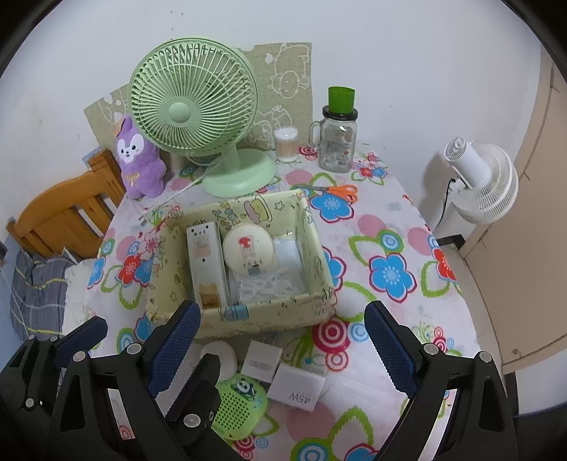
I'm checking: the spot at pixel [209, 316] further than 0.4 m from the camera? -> Nope
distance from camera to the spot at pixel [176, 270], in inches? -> 10.7 in
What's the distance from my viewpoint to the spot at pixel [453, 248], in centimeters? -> 112.6 cm
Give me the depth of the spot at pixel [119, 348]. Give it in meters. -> 0.256 m
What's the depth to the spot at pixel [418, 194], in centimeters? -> 74.9 cm
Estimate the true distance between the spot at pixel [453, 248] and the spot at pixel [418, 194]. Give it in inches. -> 28.9 in
